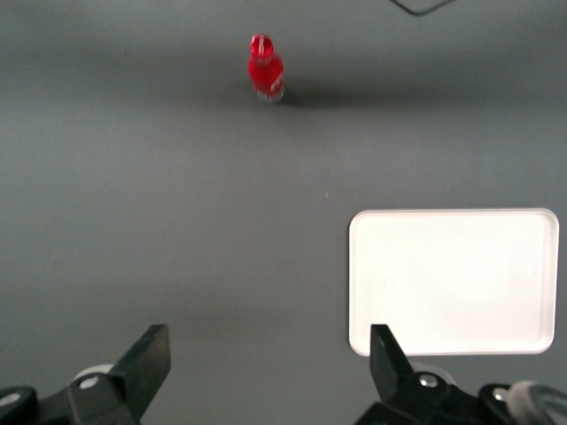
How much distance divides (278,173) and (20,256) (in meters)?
0.493

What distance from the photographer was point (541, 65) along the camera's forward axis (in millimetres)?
598

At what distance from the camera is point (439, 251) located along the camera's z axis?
616mm

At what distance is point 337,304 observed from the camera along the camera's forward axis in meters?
0.622

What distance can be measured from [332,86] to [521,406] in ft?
1.919

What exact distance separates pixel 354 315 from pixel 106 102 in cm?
58.8

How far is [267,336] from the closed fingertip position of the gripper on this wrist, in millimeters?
501

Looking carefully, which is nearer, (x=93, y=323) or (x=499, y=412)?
(x=499, y=412)

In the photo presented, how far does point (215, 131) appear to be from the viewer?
1.983 feet

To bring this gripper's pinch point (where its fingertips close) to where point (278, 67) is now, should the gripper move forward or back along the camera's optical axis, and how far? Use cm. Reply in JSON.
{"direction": "forward", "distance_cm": 32.8}

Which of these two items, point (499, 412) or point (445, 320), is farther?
point (445, 320)

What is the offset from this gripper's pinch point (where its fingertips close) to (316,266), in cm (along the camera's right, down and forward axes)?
(6.2, 4.4, 46.3)

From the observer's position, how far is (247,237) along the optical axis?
61.5 cm

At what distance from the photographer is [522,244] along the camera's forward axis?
0.615 m

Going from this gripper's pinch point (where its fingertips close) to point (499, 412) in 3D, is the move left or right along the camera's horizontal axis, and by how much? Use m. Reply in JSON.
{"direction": "right", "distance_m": 0.061}

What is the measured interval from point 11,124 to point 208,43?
379 millimetres

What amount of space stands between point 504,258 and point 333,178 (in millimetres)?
345

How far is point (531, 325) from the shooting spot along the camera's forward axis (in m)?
0.624

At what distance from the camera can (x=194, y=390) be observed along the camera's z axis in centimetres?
63.1

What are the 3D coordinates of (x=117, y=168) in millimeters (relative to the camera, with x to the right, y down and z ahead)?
(-304, -79, 607)

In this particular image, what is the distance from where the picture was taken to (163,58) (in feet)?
1.960

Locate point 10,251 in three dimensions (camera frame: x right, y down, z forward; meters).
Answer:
(-0.505, 0.071, 0.616)

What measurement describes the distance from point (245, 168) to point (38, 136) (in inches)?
14.78

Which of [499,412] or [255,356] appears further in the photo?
[255,356]

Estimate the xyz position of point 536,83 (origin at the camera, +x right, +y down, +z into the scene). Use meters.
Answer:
(0.442, -0.230, 0.600)
